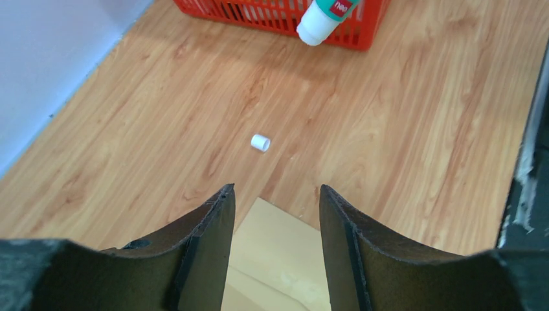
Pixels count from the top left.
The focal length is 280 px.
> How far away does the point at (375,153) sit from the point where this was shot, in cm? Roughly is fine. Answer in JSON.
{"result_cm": 38}
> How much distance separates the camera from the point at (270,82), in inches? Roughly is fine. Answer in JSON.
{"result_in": 18}
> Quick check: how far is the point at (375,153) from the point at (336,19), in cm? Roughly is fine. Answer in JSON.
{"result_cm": 27}
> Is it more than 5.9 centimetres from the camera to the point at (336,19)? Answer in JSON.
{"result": true}
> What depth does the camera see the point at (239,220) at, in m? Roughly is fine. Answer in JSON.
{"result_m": 0.37}
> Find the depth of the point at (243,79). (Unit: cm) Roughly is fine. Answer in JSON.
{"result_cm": 47}
